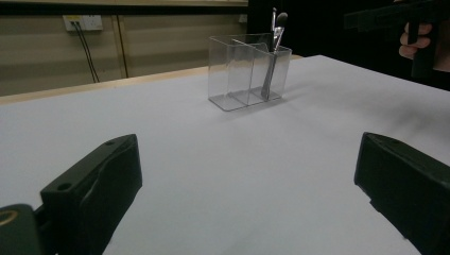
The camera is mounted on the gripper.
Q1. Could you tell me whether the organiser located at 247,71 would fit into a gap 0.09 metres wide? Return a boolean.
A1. false

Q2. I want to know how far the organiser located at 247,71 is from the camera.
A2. 33.8 centimetres

